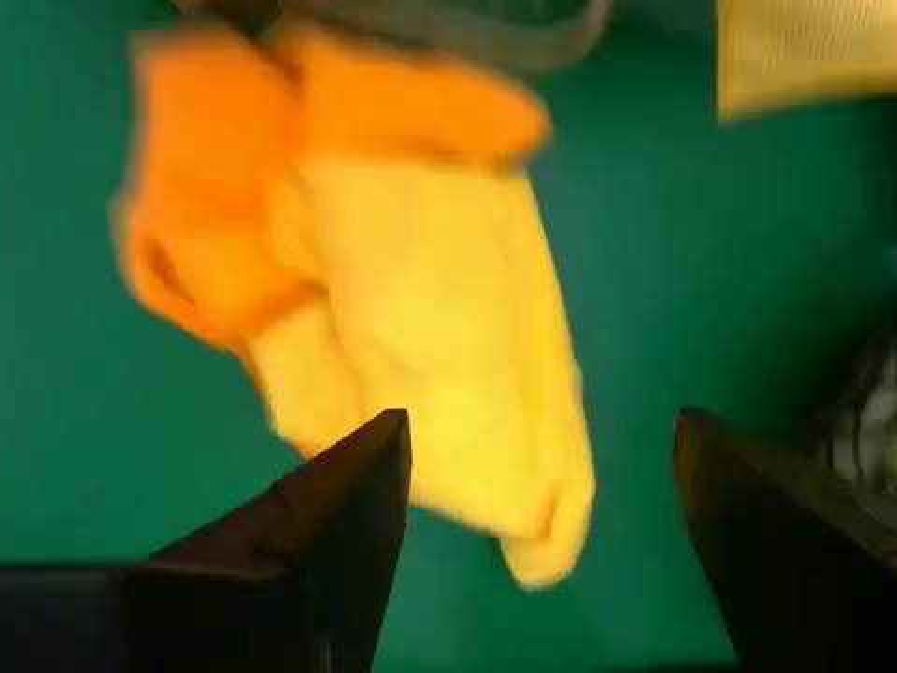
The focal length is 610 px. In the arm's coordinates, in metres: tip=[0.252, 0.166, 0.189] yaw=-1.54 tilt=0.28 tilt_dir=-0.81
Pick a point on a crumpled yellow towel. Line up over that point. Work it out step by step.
Crumpled yellow towel: pixel (438, 320)
Spot straight below the gripper: (439, 318)
Gap right in the picture: about -0.001 m
Gap up in the picture: about -0.001 m
Picture right, in the arm's axes = (cos(yaw), sin(yaw)) = (cos(-1.54), sin(-1.54)) = (0.031, -1.000)
Picture up, in the arm's axes = (-sin(yaw), cos(yaw)) = (1.000, 0.031)
Move = gap right * picture right + gap up * picture up = -0.001 * (0.031, -1.000) + (-0.001) * (1.000, 0.031) = (-0.001, 0.001) m
New position = tip + move = (0.252, 0.166) + (-0.001, 0.001) = (0.251, 0.167) m
Length of the move = sqrt((-0.001)^2 + 0.001^2) = 0.001 m
Lined up already (within 0.02 m)? 0.001 < 0.02, so yes
